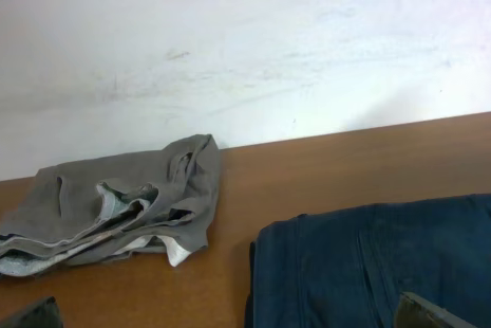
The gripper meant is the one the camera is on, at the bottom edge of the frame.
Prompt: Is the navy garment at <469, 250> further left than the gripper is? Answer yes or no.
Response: no

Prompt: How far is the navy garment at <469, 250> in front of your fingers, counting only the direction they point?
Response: ~0.187 m

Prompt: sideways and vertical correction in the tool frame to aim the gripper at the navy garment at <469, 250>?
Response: right by 0.222 m and down by 0.115 m

